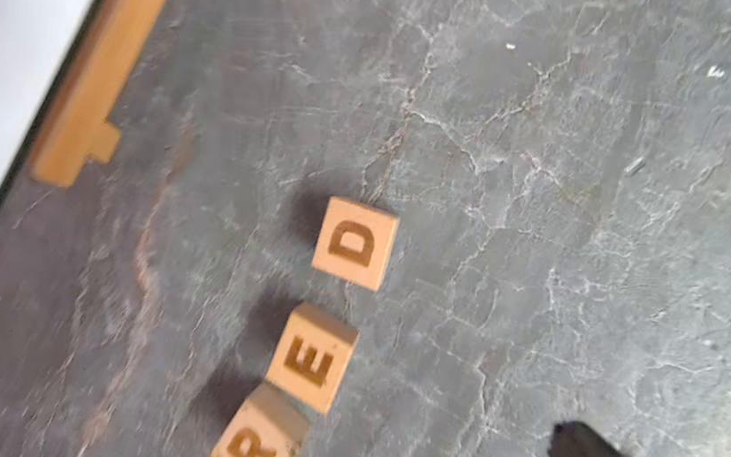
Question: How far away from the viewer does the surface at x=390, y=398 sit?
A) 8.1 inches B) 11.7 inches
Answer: B

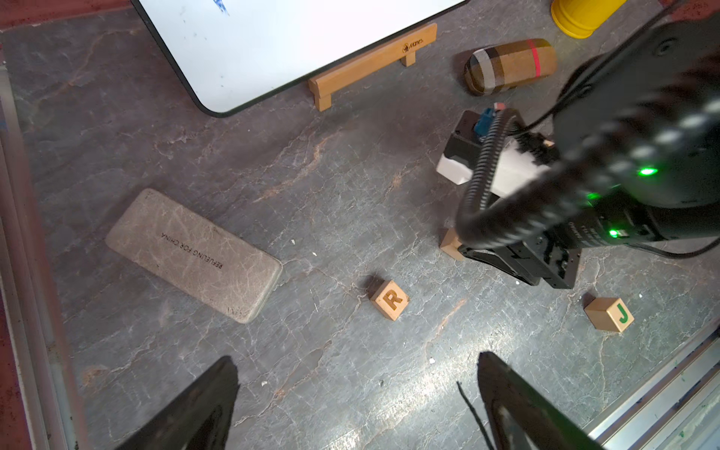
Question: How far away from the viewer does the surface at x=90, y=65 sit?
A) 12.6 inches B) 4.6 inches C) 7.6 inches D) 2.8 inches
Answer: A

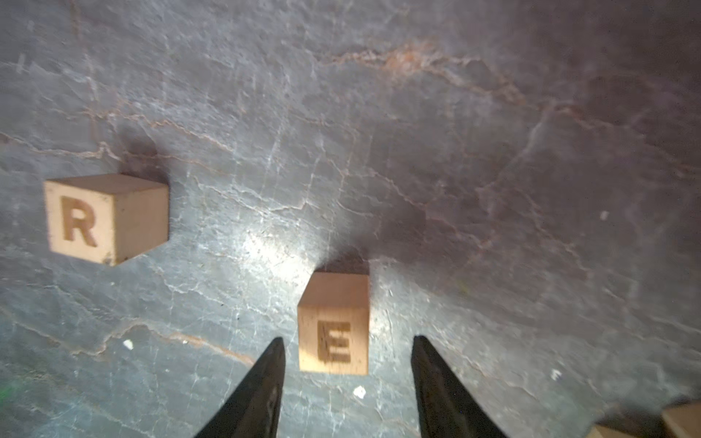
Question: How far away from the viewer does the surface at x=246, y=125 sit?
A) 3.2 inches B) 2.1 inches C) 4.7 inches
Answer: C

